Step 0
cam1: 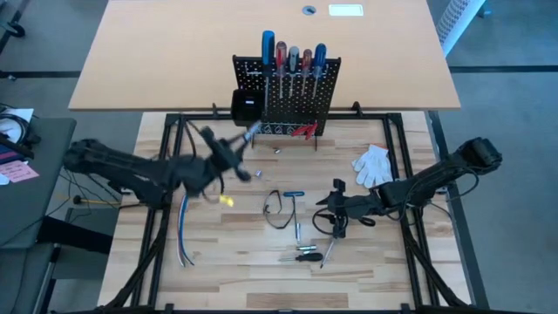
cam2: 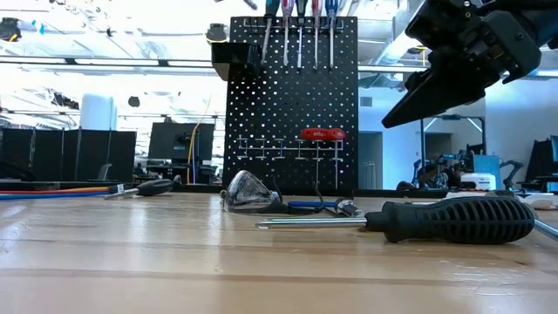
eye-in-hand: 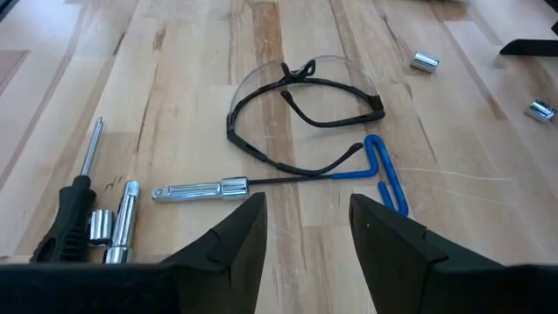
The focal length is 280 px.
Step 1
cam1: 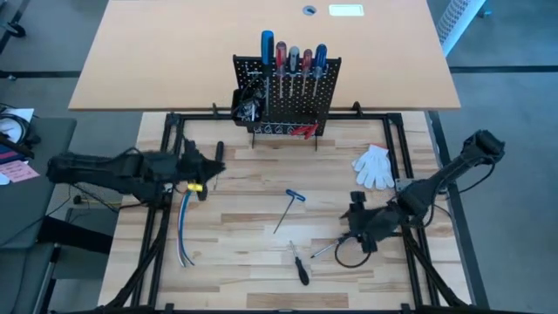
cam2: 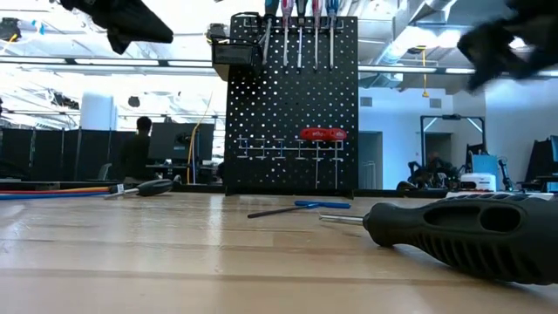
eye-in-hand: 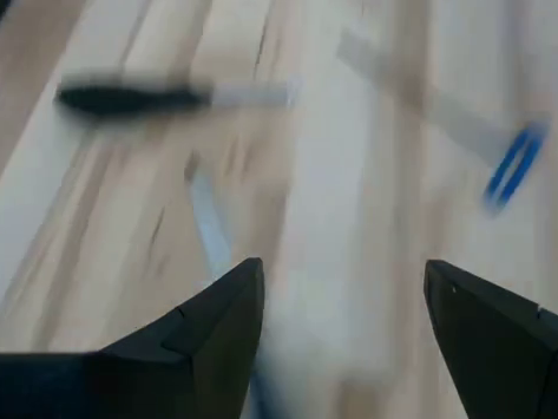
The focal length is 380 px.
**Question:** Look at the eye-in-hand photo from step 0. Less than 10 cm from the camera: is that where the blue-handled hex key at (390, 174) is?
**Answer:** No

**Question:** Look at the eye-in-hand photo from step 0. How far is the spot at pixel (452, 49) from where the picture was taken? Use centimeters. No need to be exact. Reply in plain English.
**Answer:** Close to 34 cm.

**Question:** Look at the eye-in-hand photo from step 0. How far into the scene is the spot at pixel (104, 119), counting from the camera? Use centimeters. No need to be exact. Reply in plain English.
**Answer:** I'd say 25 cm.

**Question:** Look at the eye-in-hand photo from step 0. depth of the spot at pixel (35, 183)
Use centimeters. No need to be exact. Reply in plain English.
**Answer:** I'd estimate 22 cm.

